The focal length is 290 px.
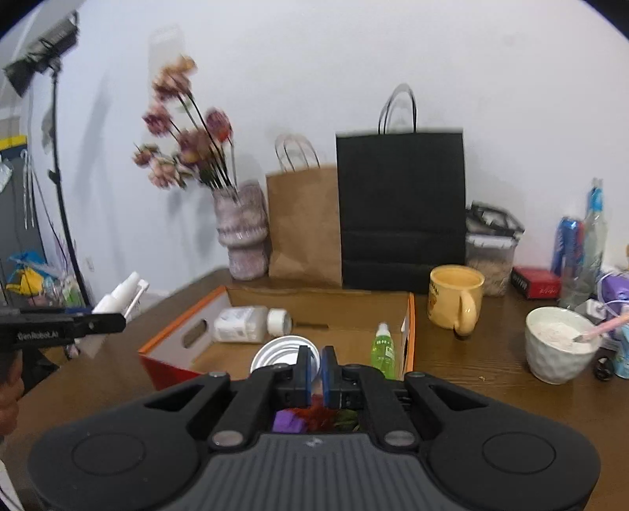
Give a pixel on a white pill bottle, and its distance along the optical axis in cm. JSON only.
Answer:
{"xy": [252, 325], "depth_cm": 44.2}

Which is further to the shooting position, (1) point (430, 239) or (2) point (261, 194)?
(2) point (261, 194)

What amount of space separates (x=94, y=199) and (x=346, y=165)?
131.6 cm

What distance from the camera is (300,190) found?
2.138 feet

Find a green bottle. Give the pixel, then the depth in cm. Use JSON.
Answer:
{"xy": [383, 350], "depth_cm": 36.5}

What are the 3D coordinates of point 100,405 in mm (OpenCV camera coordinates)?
(-324, 183, 323)

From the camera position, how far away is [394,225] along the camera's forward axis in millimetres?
544

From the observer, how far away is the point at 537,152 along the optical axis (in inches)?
17.68

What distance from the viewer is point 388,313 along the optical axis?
44.3 centimetres

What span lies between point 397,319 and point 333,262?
0.250m

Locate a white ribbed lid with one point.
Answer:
(282, 354)

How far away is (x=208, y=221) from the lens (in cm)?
87.0

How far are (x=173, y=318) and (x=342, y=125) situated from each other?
0.575 meters

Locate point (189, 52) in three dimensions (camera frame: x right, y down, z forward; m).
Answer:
(-0.403, -0.738, 0.647)

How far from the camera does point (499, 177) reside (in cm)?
51.3

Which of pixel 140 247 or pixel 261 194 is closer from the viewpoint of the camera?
pixel 261 194

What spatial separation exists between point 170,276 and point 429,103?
3.424 ft

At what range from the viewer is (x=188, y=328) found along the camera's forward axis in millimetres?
418

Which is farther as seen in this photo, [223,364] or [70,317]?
[223,364]

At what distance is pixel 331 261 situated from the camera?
0.652m
